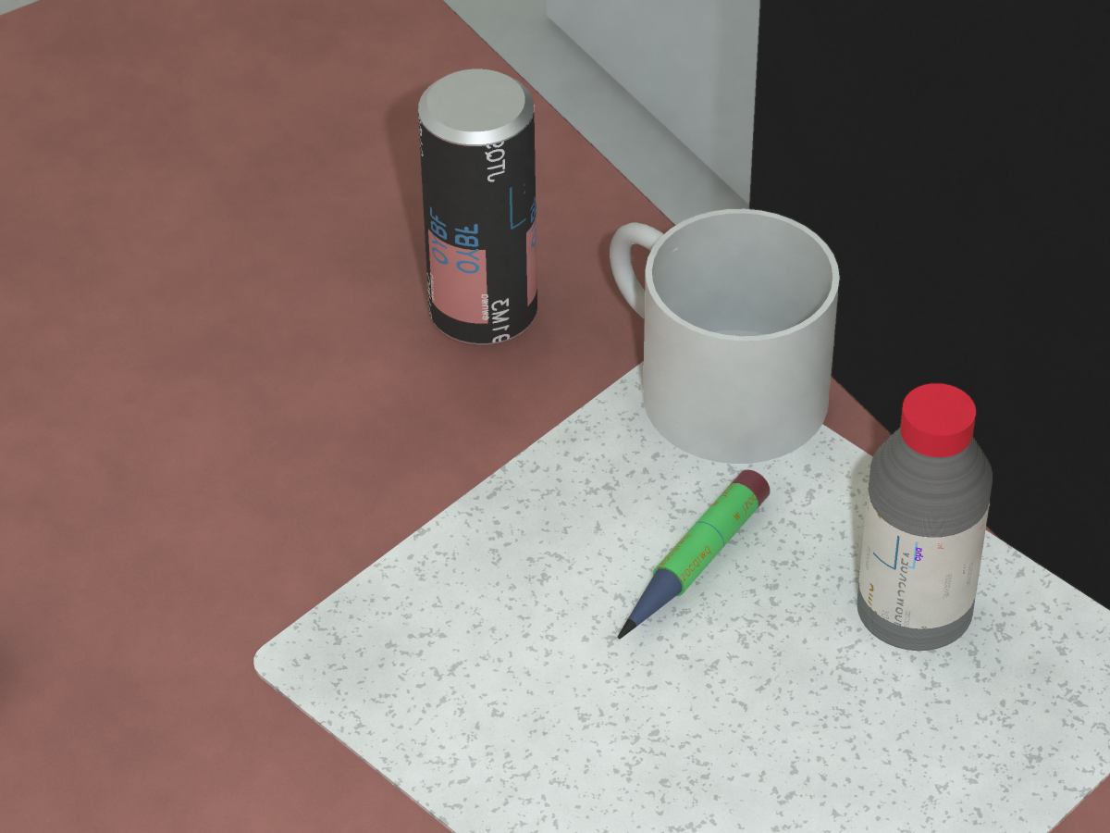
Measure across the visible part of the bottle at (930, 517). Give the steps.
True size ≈ 5.0 cm
Edge pixels: (866, 510), (985, 524)
Size in the image = sqrt((985 - 866)^2 + (524 - 510)^2) = 120 px
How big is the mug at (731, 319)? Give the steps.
True size ≈ 11.8 cm
Edge pixels: (716, 211), (753, 462)
Size in the image = sqrt((753 - 716)^2 + (462 - 211)^2) = 254 px
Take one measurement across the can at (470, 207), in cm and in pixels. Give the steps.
True size ≈ 5.2 cm
Edge pixels: (423, 208), (534, 206)
Size in the image = sqrt((534 - 423)^2 + (208 - 206)^2) = 111 px
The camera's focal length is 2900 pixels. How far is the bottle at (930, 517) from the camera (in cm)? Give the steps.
Distance = focal length * true size / size in the image = 2900 * 5.0 / 120 = 120.8 cm
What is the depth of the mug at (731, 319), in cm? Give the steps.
Distance = focal length * true size / size in the image = 2900 * 11.8 / 254 = 134.7 cm
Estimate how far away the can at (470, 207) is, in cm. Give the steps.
Distance = focal length * true size / size in the image = 2900 * 5.2 / 111 = 135.9 cm
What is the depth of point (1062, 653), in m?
1.262
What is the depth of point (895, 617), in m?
1.252
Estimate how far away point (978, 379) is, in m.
1.919
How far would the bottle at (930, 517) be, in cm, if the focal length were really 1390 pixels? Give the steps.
Distance = focal length * true size / size in the image = 1390 * 5.0 / 120 = 57.9 cm
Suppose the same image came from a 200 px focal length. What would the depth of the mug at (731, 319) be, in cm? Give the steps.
Distance = focal length * true size / size in the image = 200 * 11.8 / 254 = 9.3 cm
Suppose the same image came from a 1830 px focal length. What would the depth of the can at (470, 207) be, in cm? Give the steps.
Distance = focal length * true size / size in the image = 1830 * 5.2 / 111 = 85.7 cm
